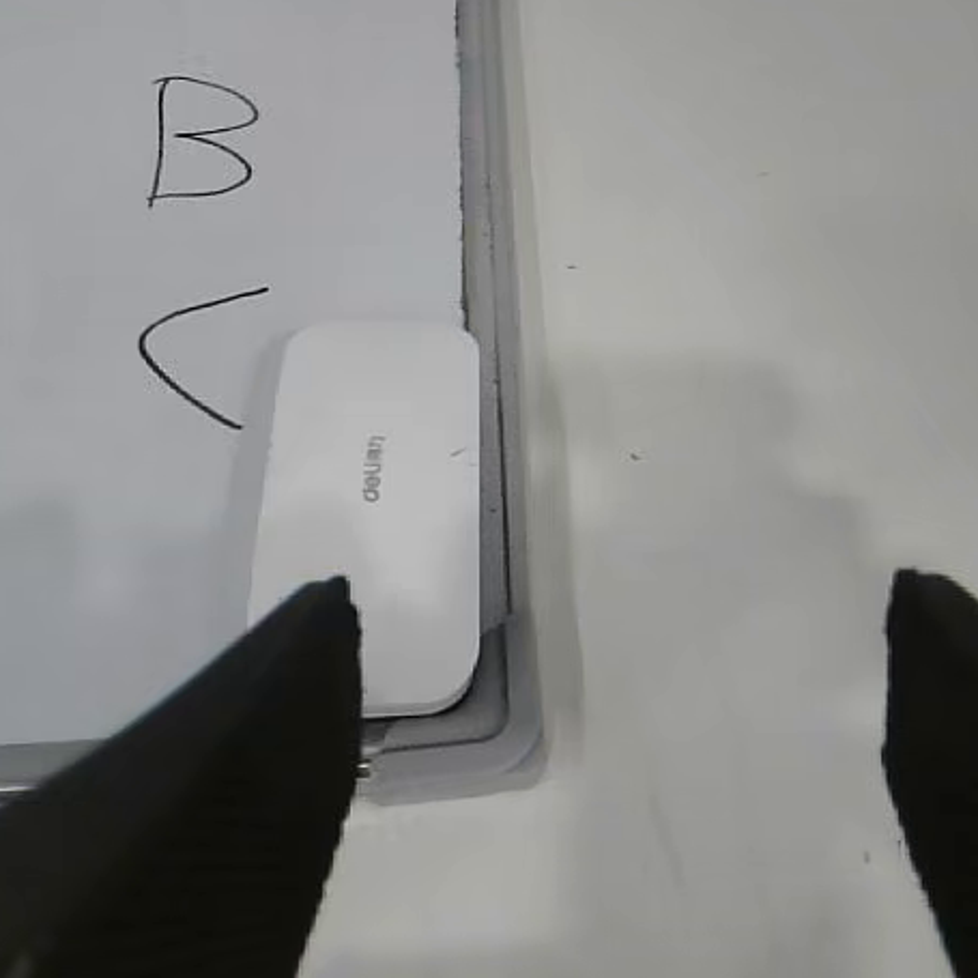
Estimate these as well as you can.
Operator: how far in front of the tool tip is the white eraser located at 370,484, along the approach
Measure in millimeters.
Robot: Approx. 175 mm.
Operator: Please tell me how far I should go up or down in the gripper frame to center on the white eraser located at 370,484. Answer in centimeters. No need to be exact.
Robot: Shift 7 cm down.
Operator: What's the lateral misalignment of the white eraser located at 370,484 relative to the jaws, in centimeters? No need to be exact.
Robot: 7 cm left, roughly.
